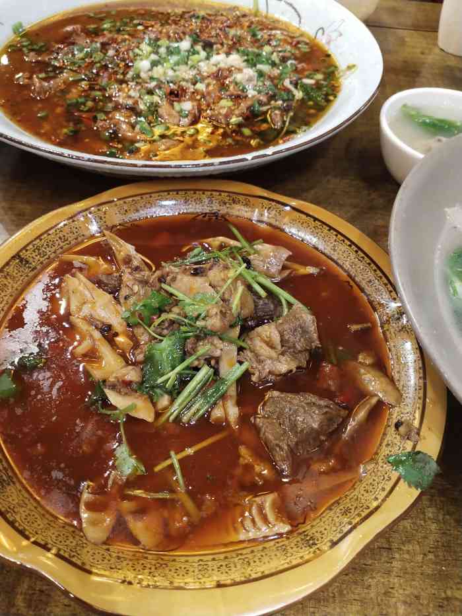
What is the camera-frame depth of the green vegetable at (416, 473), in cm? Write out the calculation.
Opposite edges: (394, 454), (425, 489)
True size across the view ≈ 2.3 cm
Size in the image = sqrt((425 - 394)^2 + (489 - 454)^2) = 47 px
Focal length ≈ 550 px
Depth = focal length * true size / size in the image = 550 * 2.3 / 47 = 26.9 cm
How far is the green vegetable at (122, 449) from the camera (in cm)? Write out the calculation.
Opposite edges: (116, 409), (133, 476)
True size across the view ≈ 3.6 cm
Size in the image = sqrt((133 - 116)^2 + (476 - 409)^2) = 69 px
Depth = focal length * true size / size in the image = 550 * 3.6 / 69 = 28.7 cm
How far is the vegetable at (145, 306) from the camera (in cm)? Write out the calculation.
Opposite edges: (129, 324), (168, 294)
True size across the view ≈ 2.8 cm
Size in the image = sqrt((168 - 129)^2 + (324 - 294)^2) = 49 px
Depth = focal length * true size / size in the image = 550 * 2.8 / 49 = 31.4 cm
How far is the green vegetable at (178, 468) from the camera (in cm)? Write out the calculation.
Opposite edges: (171, 450), (184, 492)
True size across the view ≈ 2.2 cm
Size in the image = sqrt((184 - 171)^2 + (492 - 450)^2) = 44 px
Depth = focal length * true size / size in the image = 550 * 2.2 / 44 = 27.5 cm
